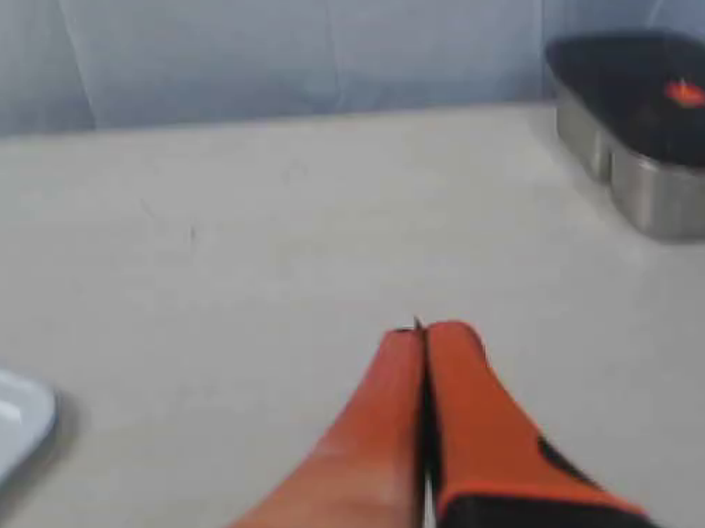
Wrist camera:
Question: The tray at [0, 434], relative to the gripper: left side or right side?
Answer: Left, I think.

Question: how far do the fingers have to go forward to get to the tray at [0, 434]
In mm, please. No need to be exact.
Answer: 187 mm along the approach axis.

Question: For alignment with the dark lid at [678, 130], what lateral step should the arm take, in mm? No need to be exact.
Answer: 182 mm to the right, more or less.

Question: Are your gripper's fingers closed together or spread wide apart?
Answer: The gripper's fingers are closed together, or very nearly so.

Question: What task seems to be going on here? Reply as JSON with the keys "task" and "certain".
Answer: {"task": "unclear; the gripper is over a mostly empty tabletop and isn't visibly holding anything", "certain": false}

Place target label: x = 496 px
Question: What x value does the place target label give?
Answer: The place target label gives an x value of 496 px.

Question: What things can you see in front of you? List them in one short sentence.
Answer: I can see a pale tabletop, a silver object with a black top and a red spot, part of a white rounded object, a bluish-grey backdrop and my orange gripper fingers.

